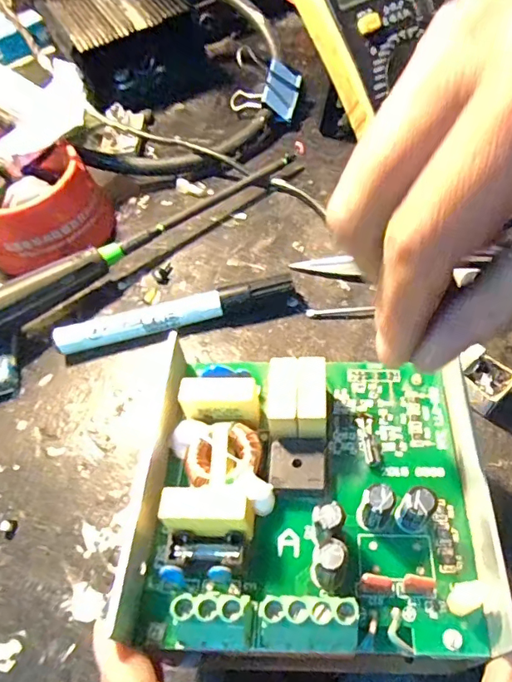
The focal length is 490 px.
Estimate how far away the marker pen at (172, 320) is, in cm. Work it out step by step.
Edges: (53, 344), (293, 285)
Real span across the view ~ 14.4 cm
Span in pixels = sqrt((293 - 53)**2 + (344 - 285)**2) = 247 px
Distance from the camera = focal length * real span / span in pixels = 490 * 14.4 / 247 = 28.6 cm
